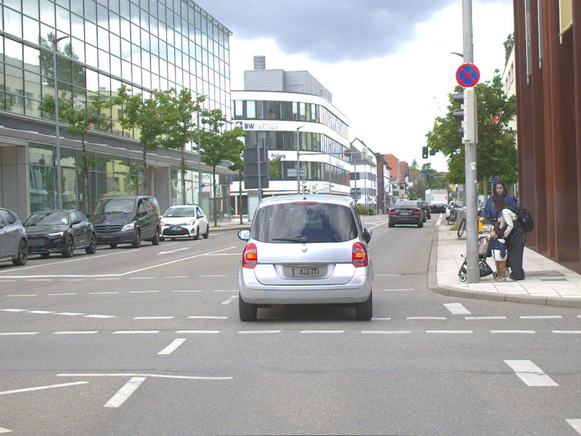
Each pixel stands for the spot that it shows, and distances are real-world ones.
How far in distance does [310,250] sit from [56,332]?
10.2ft

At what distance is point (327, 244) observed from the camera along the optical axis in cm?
1464

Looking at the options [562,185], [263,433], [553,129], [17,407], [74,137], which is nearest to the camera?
[263,433]

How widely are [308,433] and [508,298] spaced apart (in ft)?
32.6

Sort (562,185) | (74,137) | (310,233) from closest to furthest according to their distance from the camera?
1. (310,233)
2. (562,185)
3. (74,137)

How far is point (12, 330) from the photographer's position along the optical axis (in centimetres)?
1502

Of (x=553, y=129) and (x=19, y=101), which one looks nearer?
(x=553, y=129)

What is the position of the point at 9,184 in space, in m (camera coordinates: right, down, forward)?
(-12.80, -1.51, 56.92)

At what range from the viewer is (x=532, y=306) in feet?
55.7

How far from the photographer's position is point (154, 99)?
6099 cm

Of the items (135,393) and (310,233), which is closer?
(135,393)

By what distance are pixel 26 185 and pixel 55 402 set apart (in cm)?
4877

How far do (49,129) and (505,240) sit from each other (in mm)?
36003

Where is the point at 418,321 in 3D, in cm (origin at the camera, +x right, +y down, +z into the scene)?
(158, 127, 1528)

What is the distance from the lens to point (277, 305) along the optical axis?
14.5 meters

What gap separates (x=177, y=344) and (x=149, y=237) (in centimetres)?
3130

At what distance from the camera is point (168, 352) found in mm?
12325

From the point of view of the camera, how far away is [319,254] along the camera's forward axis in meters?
14.5

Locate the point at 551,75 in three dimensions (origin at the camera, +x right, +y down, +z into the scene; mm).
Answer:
(6249, -3383, 29698)

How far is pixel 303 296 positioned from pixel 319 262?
44 cm

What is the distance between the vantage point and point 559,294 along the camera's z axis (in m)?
17.5

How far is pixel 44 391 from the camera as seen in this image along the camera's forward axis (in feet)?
32.6

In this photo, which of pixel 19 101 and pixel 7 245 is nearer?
pixel 7 245
